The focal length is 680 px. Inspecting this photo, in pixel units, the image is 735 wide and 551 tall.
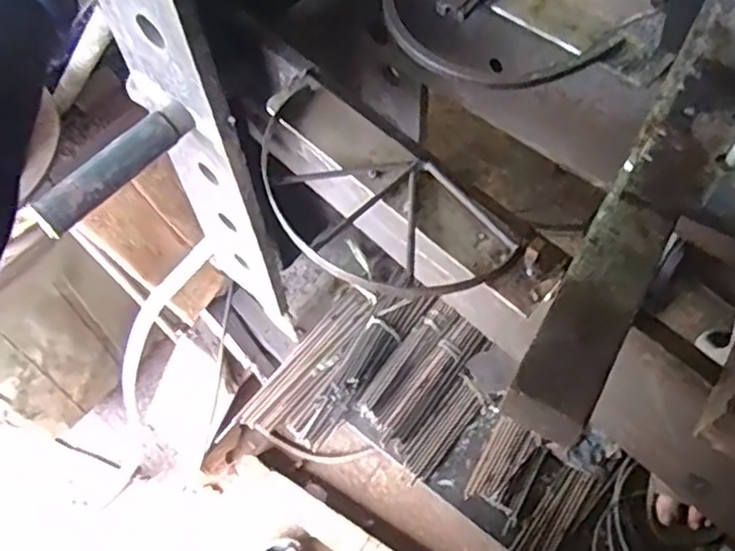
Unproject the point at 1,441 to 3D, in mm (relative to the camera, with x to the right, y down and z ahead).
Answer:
(-740, 336, 1375)

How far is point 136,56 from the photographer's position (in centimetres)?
61.5

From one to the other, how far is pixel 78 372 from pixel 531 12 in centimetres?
107.1

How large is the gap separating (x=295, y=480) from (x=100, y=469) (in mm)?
394

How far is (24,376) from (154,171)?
432 millimetres

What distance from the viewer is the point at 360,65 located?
85.9cm

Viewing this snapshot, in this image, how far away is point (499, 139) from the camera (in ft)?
5.337

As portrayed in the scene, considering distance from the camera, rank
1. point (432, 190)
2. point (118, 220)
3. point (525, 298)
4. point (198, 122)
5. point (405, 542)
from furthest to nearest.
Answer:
point (405, 542) > point (118, 220) > point (198, 122) > point (432, 190) > point (525, 298)

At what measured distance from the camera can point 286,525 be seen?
131.3 centimetres

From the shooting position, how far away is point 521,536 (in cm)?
92.6

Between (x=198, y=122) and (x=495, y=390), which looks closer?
(x=198, y=122)

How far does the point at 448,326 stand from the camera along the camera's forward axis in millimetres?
1057

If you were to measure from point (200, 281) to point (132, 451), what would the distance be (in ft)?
1.404

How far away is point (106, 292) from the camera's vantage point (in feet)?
3.998

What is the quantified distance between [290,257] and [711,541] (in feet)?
2.355

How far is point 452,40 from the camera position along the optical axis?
0.682 meters

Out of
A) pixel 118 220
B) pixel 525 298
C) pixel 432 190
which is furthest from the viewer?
pixel 118 220

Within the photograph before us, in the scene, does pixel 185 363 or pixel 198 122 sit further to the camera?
pixel 185 363

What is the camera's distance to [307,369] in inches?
40.32

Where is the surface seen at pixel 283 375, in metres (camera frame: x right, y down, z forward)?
(-0.128, 0.152, 1.036)

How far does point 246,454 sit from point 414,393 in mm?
527

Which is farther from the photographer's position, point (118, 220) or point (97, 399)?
point (97, 399)

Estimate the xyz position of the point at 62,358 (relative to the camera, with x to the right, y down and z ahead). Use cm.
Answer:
(-55.6, 15.2, 123.7)
